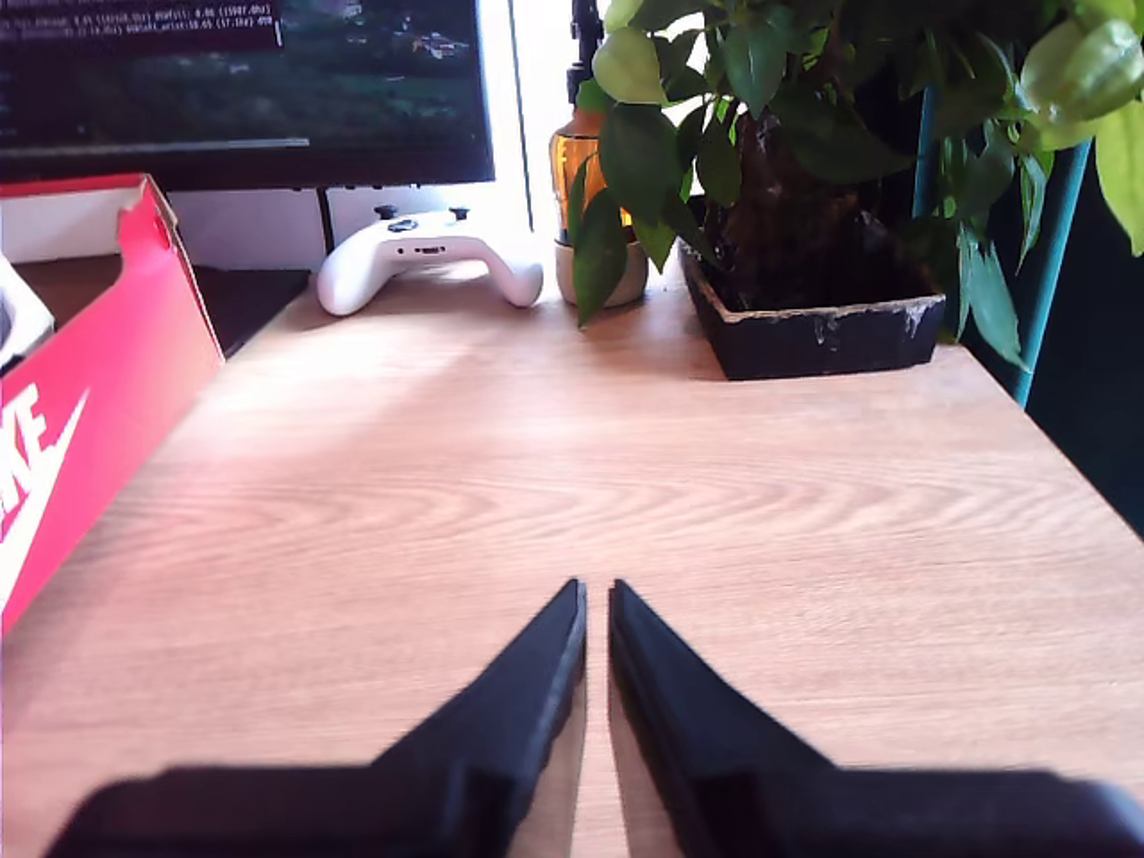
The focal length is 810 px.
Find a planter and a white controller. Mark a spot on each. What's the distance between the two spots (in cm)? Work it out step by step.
Planter: at (887, 335), depth ≈ 44.0 cm
White controller: at (386, 249), depth ≈ 58.0 cm
Difference across the image ≈ 31.3 cm
Depth difference = 58.0 − 44.0 = 14.0 cm
Total distance = √(difference across the image² + depth difference²) = √(31.3² + 14.0²) = 34.3 cm
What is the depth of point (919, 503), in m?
0.354
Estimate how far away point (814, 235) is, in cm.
49.7
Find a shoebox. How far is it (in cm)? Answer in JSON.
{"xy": [109, 353], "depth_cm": 38.1}
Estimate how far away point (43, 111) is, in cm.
44.4
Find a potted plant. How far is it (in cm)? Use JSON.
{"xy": [805, 286], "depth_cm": 51.0}
